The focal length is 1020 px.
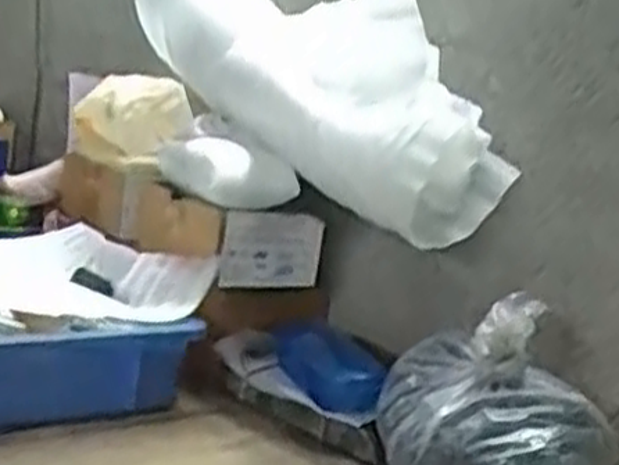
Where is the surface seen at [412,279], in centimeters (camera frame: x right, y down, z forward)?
(10.3, 4.7, 101.8)

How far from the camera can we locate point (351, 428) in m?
0.805

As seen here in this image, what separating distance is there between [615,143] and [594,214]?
57 mm

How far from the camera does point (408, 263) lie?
100.2cm

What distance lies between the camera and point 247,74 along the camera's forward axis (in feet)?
2.867

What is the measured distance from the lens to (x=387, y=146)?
2.620 feet

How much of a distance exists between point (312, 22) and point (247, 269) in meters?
0.225

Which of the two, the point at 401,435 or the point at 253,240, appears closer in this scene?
the point at 401,435

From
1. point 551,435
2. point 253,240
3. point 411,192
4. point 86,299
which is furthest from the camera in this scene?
point 86,299

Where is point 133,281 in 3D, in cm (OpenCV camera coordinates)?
(-15.9, 4.4, 92.9)

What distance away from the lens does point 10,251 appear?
1022 millimetres

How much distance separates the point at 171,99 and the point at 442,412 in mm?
508

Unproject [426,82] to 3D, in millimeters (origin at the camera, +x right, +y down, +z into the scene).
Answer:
(92, -117, 799)

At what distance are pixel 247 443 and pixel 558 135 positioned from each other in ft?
1.134

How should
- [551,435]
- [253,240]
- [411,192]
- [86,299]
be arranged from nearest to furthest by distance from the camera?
1. [551,435]
2. [411,192]
3. [253,240]
4. [86,299]

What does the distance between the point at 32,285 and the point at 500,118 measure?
513 millimetres

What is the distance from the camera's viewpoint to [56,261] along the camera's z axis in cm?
104.7

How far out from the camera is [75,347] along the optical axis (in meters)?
0.783

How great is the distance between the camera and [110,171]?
109.9 cm

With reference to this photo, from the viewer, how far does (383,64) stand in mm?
806

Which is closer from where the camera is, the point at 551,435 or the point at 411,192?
the point at 551,435

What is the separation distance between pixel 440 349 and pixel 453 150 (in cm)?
15.4

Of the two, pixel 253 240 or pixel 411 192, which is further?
pixel 253 240
